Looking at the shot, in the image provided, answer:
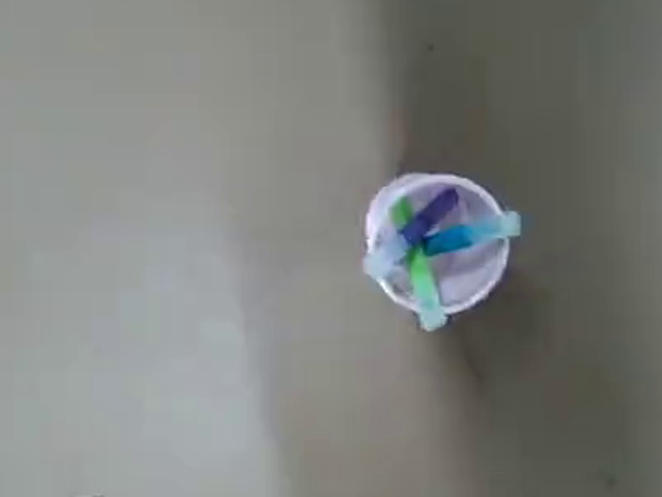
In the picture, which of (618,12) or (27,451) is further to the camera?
(27,451)

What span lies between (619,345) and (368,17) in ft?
1.08

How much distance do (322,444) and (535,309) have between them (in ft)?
0.69

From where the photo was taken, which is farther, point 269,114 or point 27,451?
point 27,451

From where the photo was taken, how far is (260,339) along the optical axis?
1.712 ft

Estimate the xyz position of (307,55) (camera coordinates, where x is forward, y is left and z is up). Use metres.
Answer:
(0.484, 0.017, 0.141)

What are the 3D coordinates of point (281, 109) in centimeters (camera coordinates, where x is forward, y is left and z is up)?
(49.0, 3.7, 10.3)

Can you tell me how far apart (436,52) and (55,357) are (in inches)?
15.27

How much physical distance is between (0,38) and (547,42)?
1.316ft

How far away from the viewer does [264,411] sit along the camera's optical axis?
0.53 meters

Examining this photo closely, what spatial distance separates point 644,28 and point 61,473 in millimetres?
589

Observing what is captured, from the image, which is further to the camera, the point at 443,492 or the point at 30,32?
the point at 443,492

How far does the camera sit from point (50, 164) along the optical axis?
49.7cm

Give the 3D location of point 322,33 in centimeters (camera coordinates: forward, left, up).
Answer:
(48.1, 0.6, 15.6)

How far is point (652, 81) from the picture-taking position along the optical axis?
0.49 metres

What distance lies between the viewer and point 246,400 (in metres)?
0.53

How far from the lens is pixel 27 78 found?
0.49m

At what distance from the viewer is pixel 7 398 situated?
531 millimetres

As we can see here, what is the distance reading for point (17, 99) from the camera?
0.49 m

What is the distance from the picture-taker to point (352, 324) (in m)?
0.52
